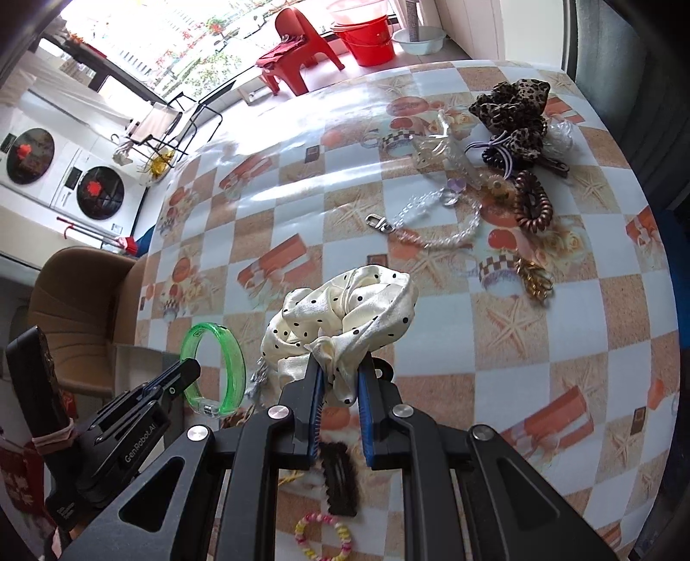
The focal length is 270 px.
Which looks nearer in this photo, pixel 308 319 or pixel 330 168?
pixel 308 319

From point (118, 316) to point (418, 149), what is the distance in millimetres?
990

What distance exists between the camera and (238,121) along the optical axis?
1524 millimetres

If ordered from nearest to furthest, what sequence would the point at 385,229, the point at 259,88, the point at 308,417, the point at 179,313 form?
1. the point at 308,417
2. the point at 385,229
3. the point at 179,313
4. the point at 259,88

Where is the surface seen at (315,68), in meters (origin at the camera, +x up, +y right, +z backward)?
(1.578, -0.156, -1.351)

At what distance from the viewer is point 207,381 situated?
11.41 inches

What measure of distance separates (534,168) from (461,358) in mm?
207

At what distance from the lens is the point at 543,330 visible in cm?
16.7

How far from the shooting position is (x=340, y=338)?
112 mm

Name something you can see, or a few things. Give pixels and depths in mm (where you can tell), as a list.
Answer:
- clasp [440,235]: 221 mm
- pastel bead bracelet [324,535]
- dark snap clip [341,479]: 197 mm
- leopard-print scrunchie [511,110]: 171 mm
- brown spiral hair tie [533,203]
- gold chain [535,276]

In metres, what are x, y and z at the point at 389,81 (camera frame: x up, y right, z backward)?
(0.301, 0.072, -0.281)

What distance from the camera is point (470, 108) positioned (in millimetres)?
207

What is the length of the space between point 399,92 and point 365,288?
30.9 centimetres

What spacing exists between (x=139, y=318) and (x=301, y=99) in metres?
0.480

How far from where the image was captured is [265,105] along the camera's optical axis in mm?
1442

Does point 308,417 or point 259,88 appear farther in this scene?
point 259,88

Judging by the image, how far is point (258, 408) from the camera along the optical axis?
25.0cm

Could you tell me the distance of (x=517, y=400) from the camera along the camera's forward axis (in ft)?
0.535
